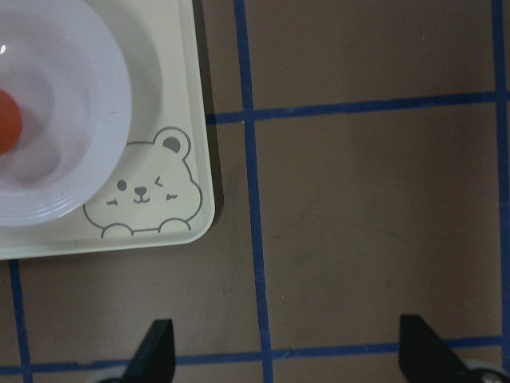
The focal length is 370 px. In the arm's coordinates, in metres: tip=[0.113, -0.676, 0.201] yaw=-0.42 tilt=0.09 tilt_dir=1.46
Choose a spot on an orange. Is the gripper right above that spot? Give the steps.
Orange: pixel (9, 109)
Going straight down, the gripper lands at: (275, 250)
Offset right in the image ~ -0.241 m
Offset up in the image ~ 0.137 m
Image right, in the arm's axes = (cos(yaw), sin(yaw)) = (cos(-0.42), sin(-0.42)) = (0.913, -0.408)
Image up, in the arm's axes = (-sin(yaw), cos(yaw)) = (0.408, 0.913)
Move = offset right * image right + offset up * image up = -0.241 * (0.913, -0.408) + 0.137 * (0.408, 0.913) = (-0.164, 0.223) m
Target = tip + move = (0.113, -0.676) + (-0.164, 0.223) = (-0.051, -0.453) m
Distance to move = sqrt((-0.164)**2 + 0.223**2) = 0.277 m
Lined up (within 0.02 m)? 0.277 >= 0.02, so no
